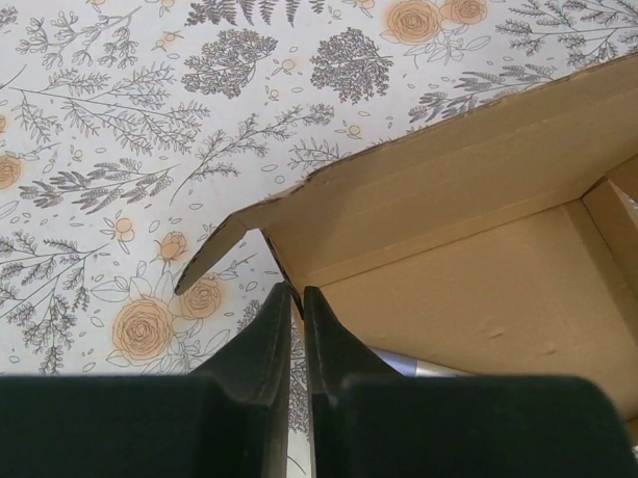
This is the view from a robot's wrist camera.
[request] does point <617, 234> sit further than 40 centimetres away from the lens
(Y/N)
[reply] N
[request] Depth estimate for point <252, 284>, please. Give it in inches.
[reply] approximately 11.2 inches
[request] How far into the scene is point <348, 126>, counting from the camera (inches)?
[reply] approximately 12.2 inches
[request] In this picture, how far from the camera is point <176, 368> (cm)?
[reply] approximately 27.1 centimetres
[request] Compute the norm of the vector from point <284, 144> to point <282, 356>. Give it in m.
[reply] approximately 0.238 metres
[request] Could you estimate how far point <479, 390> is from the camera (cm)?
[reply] approximately 3.3 centimetres
